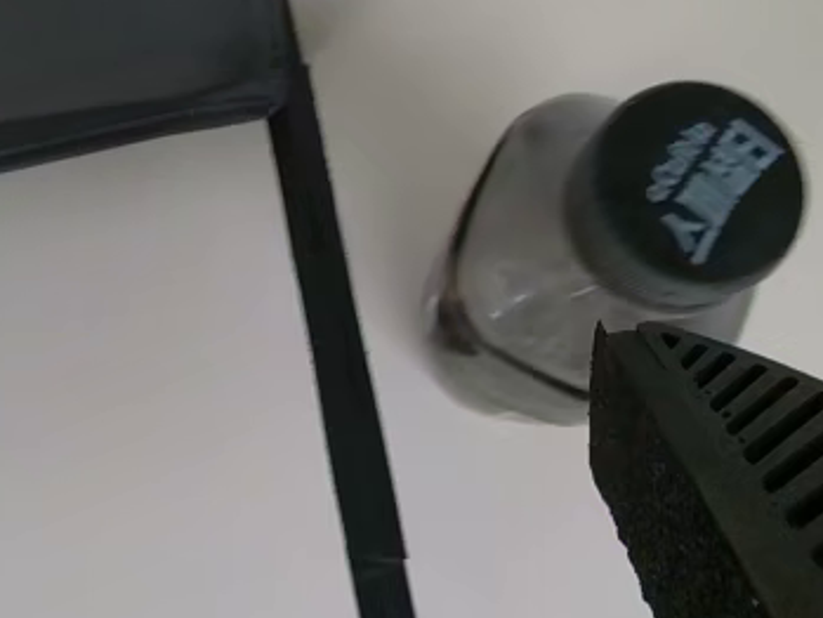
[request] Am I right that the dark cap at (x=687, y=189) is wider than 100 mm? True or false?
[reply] false
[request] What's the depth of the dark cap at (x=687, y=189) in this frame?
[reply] It's about 0.161 m away.
